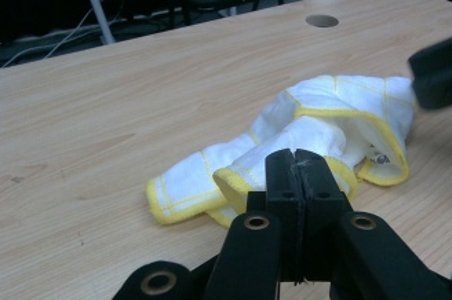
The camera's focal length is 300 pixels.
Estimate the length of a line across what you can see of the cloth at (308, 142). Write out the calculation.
Physical size ≈ 21.0 cm
Opposite edges: (148, 182), (411, 117)
Size in the image = √((411 - 148)² + (182 - 117)²) = 271 px
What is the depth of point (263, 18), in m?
0.453
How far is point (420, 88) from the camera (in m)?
0.189
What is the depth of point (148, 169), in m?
0.241
